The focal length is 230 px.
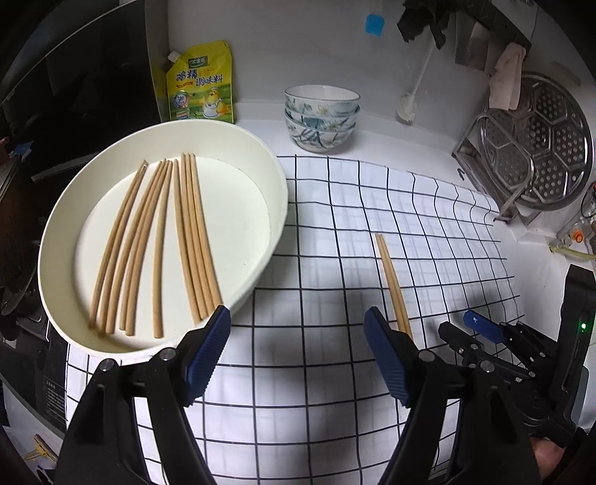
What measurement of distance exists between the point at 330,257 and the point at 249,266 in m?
0.094

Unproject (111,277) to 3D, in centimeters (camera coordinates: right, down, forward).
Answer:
(-19.6, 2.8, 18.1)

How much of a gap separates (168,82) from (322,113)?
11.45 inches

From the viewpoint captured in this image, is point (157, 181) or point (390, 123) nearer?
point (157, 181)

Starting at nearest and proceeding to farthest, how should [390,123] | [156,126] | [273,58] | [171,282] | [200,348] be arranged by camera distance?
[200,348] < [171,282] < [156,126] < [273,58] < [390,123]

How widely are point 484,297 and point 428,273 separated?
11.7 cm

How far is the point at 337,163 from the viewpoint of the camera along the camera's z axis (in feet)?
1.031

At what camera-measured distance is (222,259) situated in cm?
21.2

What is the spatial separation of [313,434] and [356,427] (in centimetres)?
4.2

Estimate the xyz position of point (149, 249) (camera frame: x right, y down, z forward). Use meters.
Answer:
(-0.157, -0.001, 0.206)

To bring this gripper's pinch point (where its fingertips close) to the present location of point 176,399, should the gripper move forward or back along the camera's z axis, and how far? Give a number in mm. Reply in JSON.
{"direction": "back", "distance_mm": 79}

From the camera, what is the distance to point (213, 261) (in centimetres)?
21.0

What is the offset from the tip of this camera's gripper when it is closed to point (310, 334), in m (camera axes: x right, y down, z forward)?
(0.013, 0.046, 0.079)

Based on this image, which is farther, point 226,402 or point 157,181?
point 157,181

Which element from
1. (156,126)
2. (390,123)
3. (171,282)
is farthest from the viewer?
(390,123)

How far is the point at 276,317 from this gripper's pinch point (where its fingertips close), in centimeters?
9.0

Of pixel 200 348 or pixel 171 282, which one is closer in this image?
pixel 200 348

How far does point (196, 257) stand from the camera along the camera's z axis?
207 millimetres

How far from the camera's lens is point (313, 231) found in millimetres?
271

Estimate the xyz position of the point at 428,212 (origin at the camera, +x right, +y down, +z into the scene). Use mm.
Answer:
(213, -62, 324)

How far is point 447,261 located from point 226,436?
343 millimetres

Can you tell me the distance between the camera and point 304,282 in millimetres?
236

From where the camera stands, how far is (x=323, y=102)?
0.257m

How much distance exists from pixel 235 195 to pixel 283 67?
275 mm

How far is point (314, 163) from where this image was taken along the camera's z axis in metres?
0.311

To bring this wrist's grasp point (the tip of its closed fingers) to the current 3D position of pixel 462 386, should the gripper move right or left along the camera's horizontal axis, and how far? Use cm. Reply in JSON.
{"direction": "right", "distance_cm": 6.2}

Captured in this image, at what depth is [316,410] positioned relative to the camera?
0.560 feet
